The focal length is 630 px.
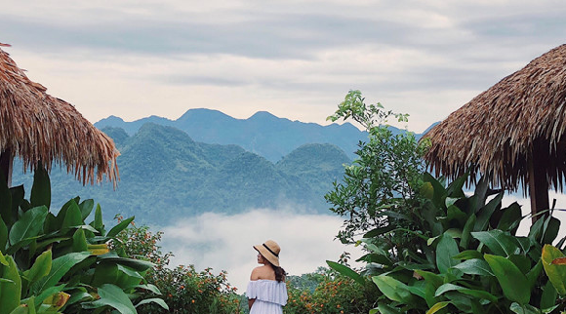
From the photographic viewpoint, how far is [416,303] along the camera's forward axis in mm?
5249

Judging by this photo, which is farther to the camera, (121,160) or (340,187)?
(121,160)

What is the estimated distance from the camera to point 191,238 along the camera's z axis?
38.6 meters

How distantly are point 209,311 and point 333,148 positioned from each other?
120 feet

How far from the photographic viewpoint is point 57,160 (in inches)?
233

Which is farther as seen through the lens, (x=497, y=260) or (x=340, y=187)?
(x=340, y=187)

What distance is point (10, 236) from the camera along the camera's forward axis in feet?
15.3

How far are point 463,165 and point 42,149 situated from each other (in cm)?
402

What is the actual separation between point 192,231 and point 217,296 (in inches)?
1345

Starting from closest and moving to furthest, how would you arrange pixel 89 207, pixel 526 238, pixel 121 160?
1. pixel 526 238
2. pixel 89 207
3. pixel 121 160

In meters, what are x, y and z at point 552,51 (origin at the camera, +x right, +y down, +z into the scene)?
(2.60, -1.02, 6.13)

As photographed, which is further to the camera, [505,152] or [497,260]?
[505,152]

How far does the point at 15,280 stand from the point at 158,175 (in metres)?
39.7

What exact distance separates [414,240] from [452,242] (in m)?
0.75

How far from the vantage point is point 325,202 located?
249 inches

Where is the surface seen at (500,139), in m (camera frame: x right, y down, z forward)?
(1.79, -0.14, 5.24)

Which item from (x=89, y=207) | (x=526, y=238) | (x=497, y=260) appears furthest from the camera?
(x=89, y=207)

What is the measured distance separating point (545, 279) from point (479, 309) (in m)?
0.58

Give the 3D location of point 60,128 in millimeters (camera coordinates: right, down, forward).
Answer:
(-2030, -262, 5667)

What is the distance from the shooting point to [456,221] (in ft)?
18.0

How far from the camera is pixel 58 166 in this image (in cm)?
611

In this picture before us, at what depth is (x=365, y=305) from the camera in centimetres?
674

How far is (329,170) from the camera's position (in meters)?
42.3
